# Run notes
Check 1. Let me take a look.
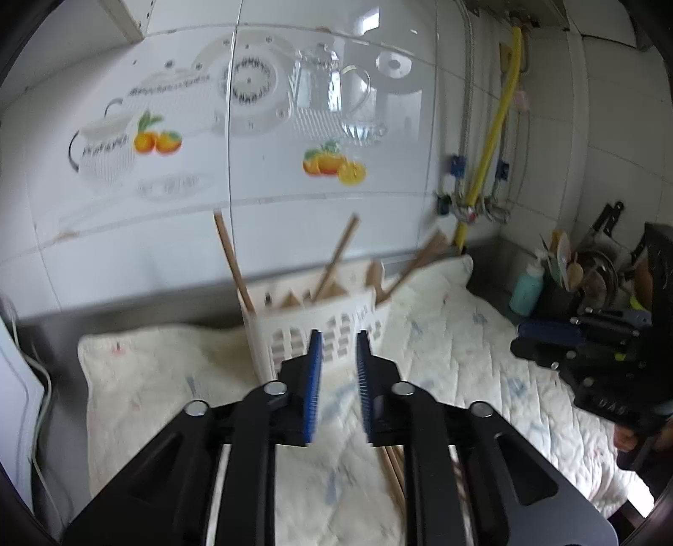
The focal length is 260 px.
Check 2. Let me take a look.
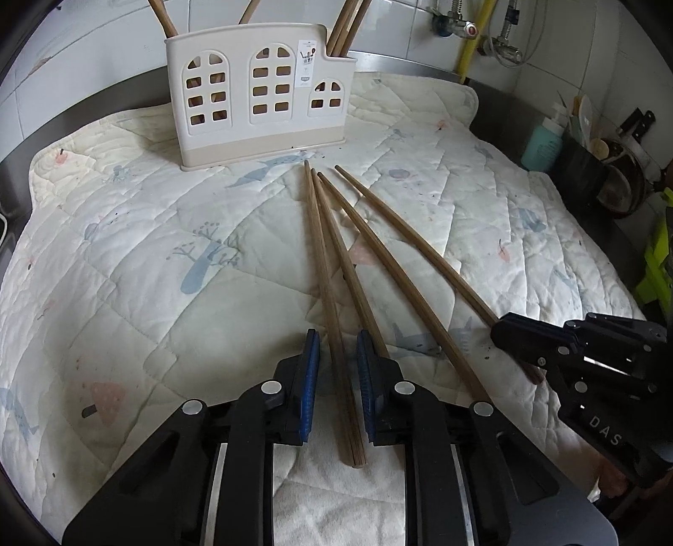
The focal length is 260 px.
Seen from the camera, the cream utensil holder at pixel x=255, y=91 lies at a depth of 18.8cm.
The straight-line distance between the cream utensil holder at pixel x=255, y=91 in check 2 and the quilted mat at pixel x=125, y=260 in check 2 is 18.1cm.
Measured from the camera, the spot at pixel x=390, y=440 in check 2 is 6.5cm away.
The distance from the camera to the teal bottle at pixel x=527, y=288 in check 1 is 47.0cm.
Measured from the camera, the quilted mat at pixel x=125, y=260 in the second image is 13.9cm away.
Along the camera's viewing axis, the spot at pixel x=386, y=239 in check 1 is 44.5cm out.
